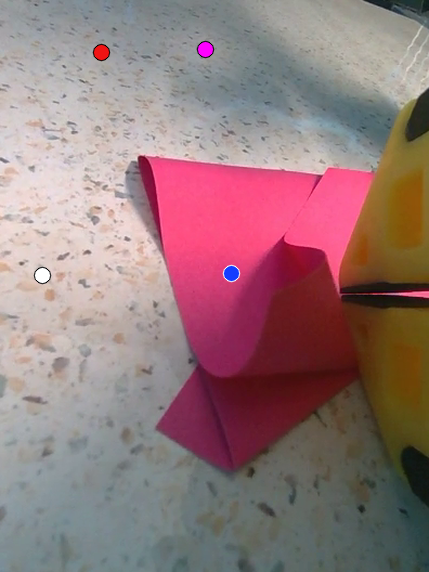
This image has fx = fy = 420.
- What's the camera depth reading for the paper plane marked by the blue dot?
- roughly 3.5 inches
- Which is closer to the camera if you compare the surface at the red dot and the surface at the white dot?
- the surface at the white dot
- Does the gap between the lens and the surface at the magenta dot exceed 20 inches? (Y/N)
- N
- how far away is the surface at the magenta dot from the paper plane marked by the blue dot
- roughly 6.2 inches
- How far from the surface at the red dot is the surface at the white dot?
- roughly 4.8 inches
